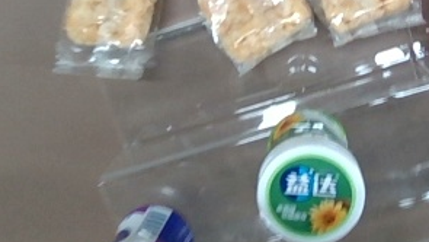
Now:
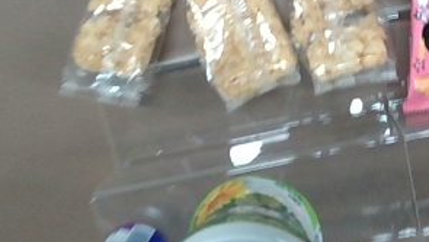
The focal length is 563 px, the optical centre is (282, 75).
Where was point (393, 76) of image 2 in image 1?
[419, 20]
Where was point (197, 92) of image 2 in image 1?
[204, 60]
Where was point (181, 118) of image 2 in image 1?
[189, 90]
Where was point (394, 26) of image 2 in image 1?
out of view
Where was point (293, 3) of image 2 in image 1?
out of view
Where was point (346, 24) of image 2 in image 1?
out of view
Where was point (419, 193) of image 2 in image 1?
out of view
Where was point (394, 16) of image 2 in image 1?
out of view
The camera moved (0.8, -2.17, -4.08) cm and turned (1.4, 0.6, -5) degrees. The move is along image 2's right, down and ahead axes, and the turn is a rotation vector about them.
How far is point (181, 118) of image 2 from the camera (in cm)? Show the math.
Same point in image 1: (189, 90)
Lens distortion: small
Without the rotation = (189, 90) rotated by (-1.4, -0.6, 5) degrees = (181, 95)
Parallax in y = 95 - 118 = -23 px
Pixels from centre = 95 - 75 = 20 px
Depth = (focal length * move down - pixels from centre * move ahead) / parallax = (563 * (-2.17) - 20 * (-4.08)) / (-23) = (-1221.71 - (-81.6)) / (-23) = -1140.11 / (-23) = 49.6 cm
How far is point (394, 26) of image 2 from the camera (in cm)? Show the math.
Same point in image 1: out of view, so can't triangulate
Estimated depth ≈ 45.9 cm
